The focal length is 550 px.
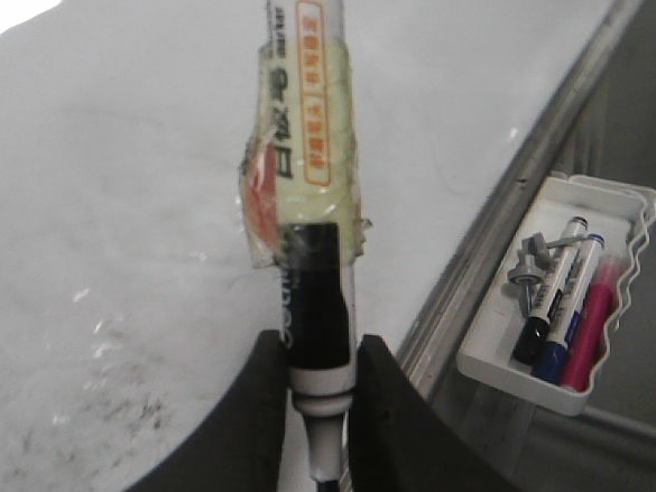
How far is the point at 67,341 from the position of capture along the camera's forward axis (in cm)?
15.2

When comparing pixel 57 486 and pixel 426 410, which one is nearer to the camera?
pixel 426 410

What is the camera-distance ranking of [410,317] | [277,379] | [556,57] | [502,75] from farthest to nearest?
[556,57] → [502,75] → [410,317] → [277,379]

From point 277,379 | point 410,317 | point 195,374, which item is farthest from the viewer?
point 410,317

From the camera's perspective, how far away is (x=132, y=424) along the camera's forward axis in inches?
6.10

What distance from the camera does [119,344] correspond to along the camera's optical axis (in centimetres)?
15.9

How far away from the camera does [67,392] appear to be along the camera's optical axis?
14.9cm

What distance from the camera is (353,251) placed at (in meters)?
0.103

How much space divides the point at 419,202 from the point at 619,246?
27.9 cm

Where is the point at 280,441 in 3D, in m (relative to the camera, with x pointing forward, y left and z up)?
(0.089, 0.007, -0.031)

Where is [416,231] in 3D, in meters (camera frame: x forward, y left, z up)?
(0.230, -0.037, 0.006)

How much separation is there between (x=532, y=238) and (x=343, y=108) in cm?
38.2

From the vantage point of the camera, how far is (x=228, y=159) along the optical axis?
0.633ft

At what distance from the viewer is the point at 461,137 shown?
26.3 centimetres

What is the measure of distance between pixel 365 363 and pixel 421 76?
0.194 metres

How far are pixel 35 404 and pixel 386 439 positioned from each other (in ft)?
0.351

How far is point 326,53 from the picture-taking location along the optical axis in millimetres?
93

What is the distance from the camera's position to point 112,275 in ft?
0.533

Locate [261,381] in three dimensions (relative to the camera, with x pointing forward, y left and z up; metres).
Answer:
(0.092, 0.011, -0.022)

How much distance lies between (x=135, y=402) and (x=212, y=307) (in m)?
0.035

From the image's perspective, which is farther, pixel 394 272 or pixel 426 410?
pixel 394 272

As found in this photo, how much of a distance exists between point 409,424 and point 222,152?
0.135 m

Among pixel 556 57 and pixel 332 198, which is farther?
pixel 556 57
